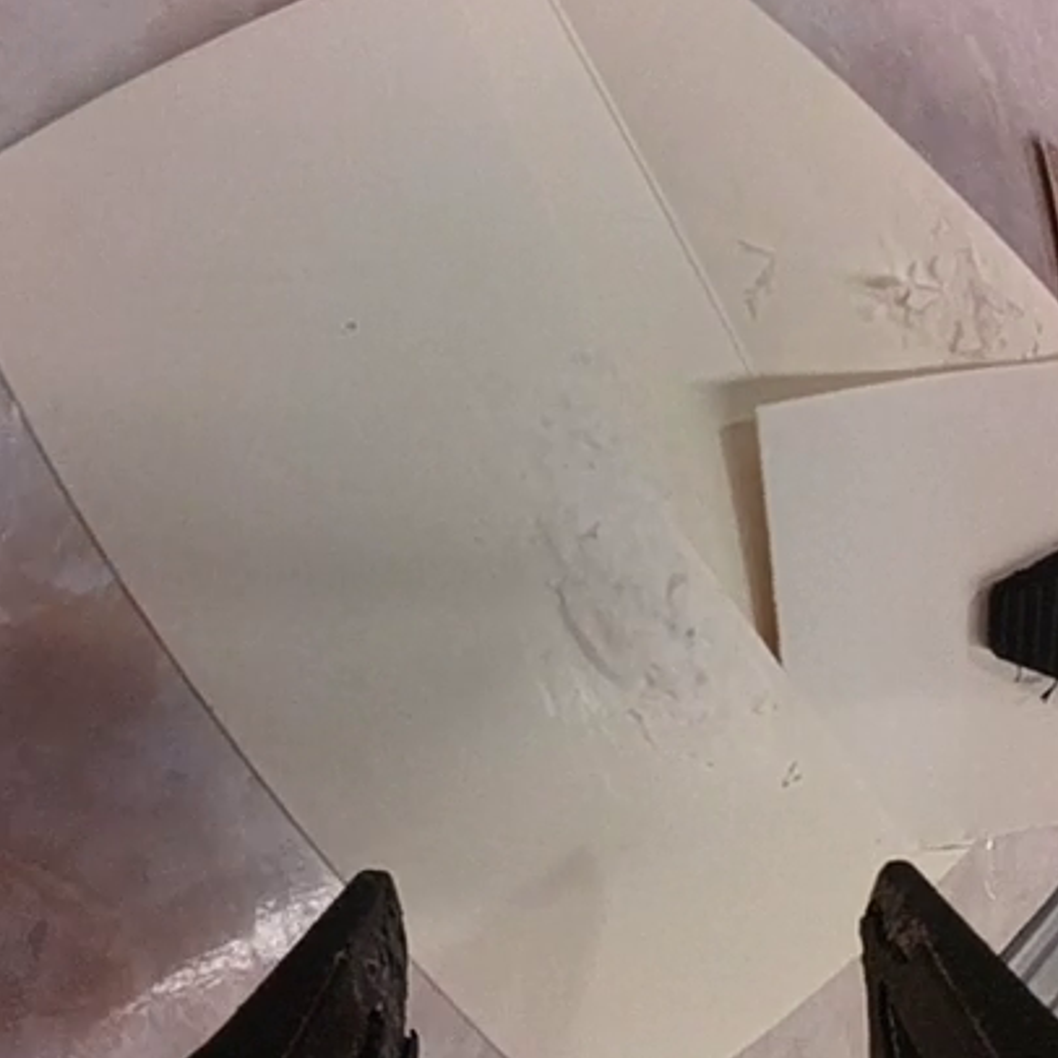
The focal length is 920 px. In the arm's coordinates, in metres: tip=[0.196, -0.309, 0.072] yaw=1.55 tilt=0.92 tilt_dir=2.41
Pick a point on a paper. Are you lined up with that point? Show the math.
Paper: pixel (913, 491)
Spot straight below the gripper: (378, 818)
Gap right in the image ~ 0.083 m
Gap up in the image ~ 0.056 m
Image right, in the arm's axes = (cos(yaw), sin(yaw)) = (cos(1.55), sin(1.55)) = (0.021, 1.000)
Image up, in the arm's axes = (-sin(yaw), cos(yaw)) = (-1.000, 0.021)
Move = gap right * image right + gap up * image up = 0.083 * (0.021, 1.000) + 0.056 * (-1.000, 0.021) = (-0.054, 0.084) m
New position = tip + move = (0.196, -0.309) + (-0.054, 0.084) = (0.142, -0.225) m
Distance to move = sqrt((-0.054)**2 + 0.084**2) = 0.100 m
Lined up (within 0.02 m)? 0.100 >= 0.02, so no
